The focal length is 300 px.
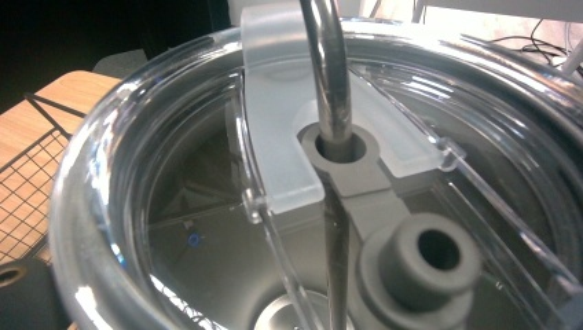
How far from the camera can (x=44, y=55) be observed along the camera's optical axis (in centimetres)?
110.8

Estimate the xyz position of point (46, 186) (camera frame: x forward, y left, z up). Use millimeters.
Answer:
(326, 269, -24)

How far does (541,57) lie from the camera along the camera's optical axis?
62.35 inches

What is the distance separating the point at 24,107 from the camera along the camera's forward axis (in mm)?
425

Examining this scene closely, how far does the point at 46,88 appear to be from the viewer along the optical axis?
455mm

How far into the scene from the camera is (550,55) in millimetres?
1587

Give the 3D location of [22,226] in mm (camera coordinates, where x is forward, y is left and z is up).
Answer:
(296, 267, -61)

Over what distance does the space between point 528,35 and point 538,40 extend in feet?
0.227

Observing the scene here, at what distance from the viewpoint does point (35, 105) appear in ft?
1.346

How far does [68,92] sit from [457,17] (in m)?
2.195

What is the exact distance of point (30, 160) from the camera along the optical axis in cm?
35.1

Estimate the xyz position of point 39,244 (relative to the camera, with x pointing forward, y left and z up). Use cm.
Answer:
(28.2, 24.0, -7.6)

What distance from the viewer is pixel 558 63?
1.534 m

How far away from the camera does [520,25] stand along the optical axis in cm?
181.6
